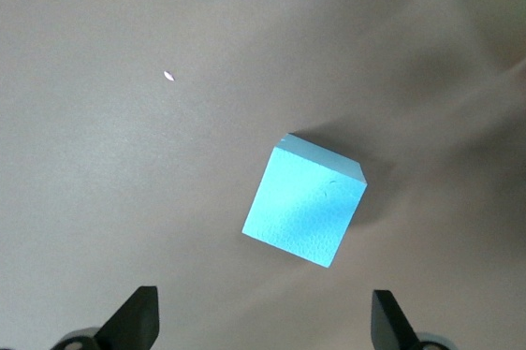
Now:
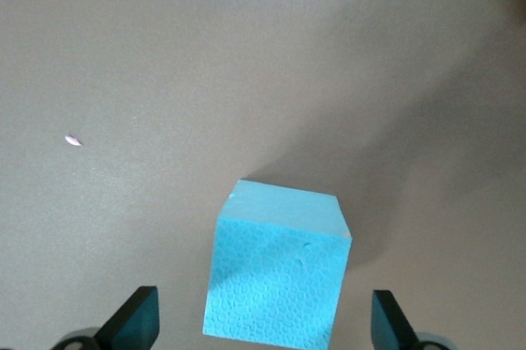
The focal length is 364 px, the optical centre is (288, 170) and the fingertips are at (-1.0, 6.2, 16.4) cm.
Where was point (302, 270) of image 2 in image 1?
[326, 200]
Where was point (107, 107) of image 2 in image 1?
[200, 55]
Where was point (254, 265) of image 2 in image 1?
[291, 188]
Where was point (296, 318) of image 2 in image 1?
[312, 236]
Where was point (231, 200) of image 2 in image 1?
[282, 142]
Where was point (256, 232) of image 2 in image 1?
[299, 165]
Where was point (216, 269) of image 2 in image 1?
[263, 186]
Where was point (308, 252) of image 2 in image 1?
[333, 187]
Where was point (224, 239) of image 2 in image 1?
[274, 165]
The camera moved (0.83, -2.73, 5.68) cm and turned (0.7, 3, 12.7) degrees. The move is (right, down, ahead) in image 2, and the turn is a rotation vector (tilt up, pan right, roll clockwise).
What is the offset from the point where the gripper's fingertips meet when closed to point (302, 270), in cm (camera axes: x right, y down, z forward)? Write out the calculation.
Same point in image 1: (326, 200)
Lens distortion: small
Corrected for the turn = (326, 200) rotated by (-0.7, -3, -12.7) degrees = (313, 197)
Parallax in y = 197 - 270 = -73 px
Pixels from centre = 197 - 170 = 27 px
Depth = (focal length * move down - pixels from centre * move ahead) / parallax = (364 * (-2.73) - 27 * 5.68) / (-73) = (-993.72 - 153.36) / (-73) = -1147.08 / (-73) = 15.7 cm
Right of the camera = (x - centre x) * depth / focal length = (302 - 288) * 15.7 / 364 = 0.6 cm
Down from the camera = (y - centre y) * depth / focal length = (270 - 170) * 15.7 / 364 = 4.3 cm
From the fingertips = (right, down, depth) - fingertips = (0.6, 4.3, 15.7) - (-1.0, 6.2, 16.4) = (1.6, -1.9, -0.7) cm
Between the fingers? no
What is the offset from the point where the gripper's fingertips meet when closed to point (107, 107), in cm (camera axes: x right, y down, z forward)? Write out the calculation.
Same point in image 1: (200, 55)
Lens distortion: small
Corrected for the turn = (200, 55) rotated by (-0.7, -3, -12.7) degrees = (157, 83)
Parallax in x = 157 - 107 = 50 px
Pixels from centre = 157 - 288 = -131 px
Depth = (focal length * move right - pixels from centre * move ahead) / parallax = (364 * 0.83 - (-131) * 5.68) / 50 = (302.12 - (-744.08)) / 50 = 1046.2 / 50 = 20.9 cm
Right of the camera ≈ -10.5 cm
Down from the camera ≈ -3.7 cm
From the fingertips = (right, down, depth) - fingertips = (-10.5, -3.7, 20.9) - (-1.0, 6.2, 16.4) = (-9.5, -9.9, 4.5) cm
Between the fingers? no
